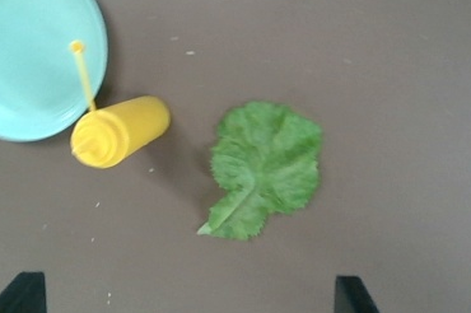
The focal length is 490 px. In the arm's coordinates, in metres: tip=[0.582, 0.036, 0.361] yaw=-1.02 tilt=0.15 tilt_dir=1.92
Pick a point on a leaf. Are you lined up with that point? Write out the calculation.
Leaf: at (267, 149)
Going straight down, the gripper lands at: (263, 135)
Offset right in the picture ≈ 0.004 m
Offset up in the picture ≈ -0.014 m
Picture right, in the arm's axes = (cos(yaw), sin(yaw)) = (cos(-1.02), sin(-1.02)) = (0.523, -0.852)
Picture up, in the arm's axes = (-sin(yaw), cos(yaw)) = (0.852, 0.523)
Move = offset right × picture right + offset up × picture up = 0.004 × (0.523, -0.852) + (-0.014) × (0.852, 0.523) = (-0.010, -0.011) m
Target = tip + move = (0.582, 0.036) + (-0.010, -0.011) = (0.572, 0.025) m
Distance to move = √((-0.010)² + (-0.011)²) = 0.015 m
Lined up (within 0.02 m)? 0.015 < 0.02, so yes
